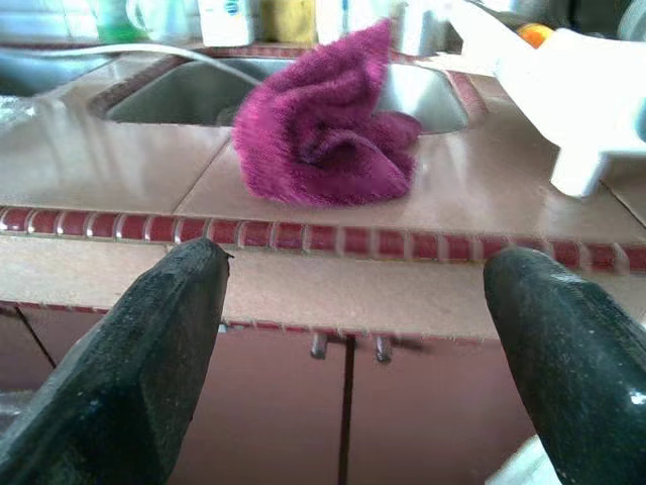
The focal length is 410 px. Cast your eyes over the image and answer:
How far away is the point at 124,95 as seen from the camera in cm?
47.4

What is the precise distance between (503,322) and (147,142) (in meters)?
0.33

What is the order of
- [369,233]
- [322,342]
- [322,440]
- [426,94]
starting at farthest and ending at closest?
[426,94]
[322,440]
[322,342]
[369,233]

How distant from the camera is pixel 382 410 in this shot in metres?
0.44

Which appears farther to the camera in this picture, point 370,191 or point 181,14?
point 181,14

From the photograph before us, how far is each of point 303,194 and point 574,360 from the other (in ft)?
0.63

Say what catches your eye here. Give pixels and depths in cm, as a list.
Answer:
- cloth (323,132): 24.4 cm

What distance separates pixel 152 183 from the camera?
0.932 ft

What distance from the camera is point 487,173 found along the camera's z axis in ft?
0.96

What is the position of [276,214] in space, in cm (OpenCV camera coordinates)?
(-3.0, -1.3, 25.0)

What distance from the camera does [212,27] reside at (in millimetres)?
638

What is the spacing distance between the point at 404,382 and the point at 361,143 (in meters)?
0.26

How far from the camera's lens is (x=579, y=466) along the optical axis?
0.07 meters

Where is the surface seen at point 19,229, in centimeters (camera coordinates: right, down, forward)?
(-19.0, -0.3, 25.0)

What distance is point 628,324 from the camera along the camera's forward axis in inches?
2.50

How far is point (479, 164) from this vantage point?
0.30 m

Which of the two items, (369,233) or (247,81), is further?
(247,81)

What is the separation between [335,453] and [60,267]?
408mm
